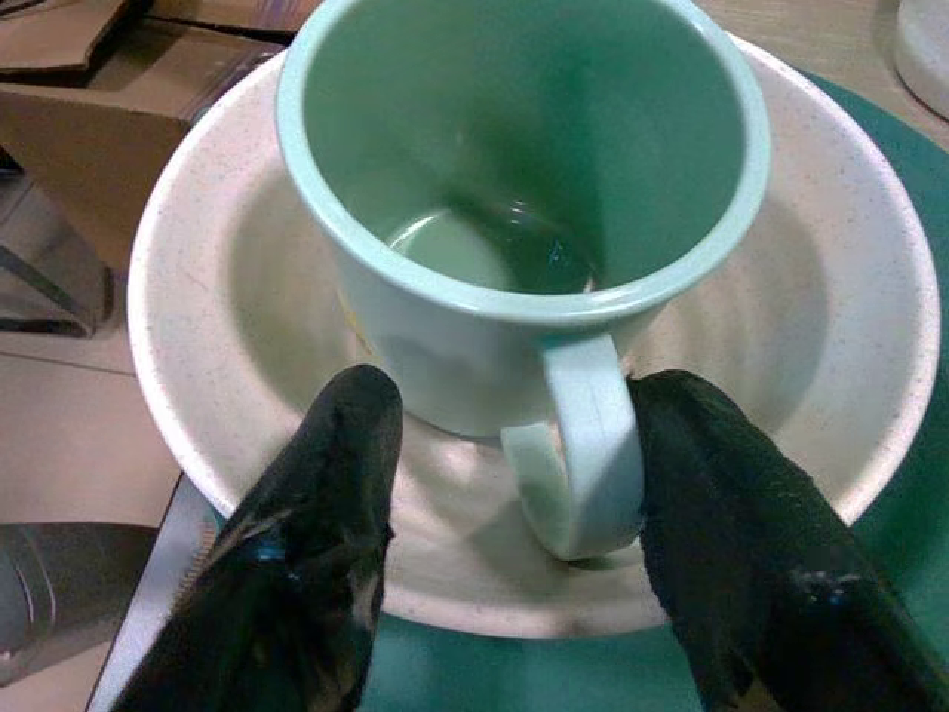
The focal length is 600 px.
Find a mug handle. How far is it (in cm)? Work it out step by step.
Pixel: (583, 445)
Edges: (545, 351), (606, 555)
Apparent size = sqrt((606 - 545)^2 + (555 - 351)^2) = 213 px
Real size: about 3.3 cm
Distance from the camera = focal length * real size / apparent size = 600 * 3.3 / 213 = 9.3 cm
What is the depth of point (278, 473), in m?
0.07
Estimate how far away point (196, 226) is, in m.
0.13
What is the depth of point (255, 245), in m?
0.14
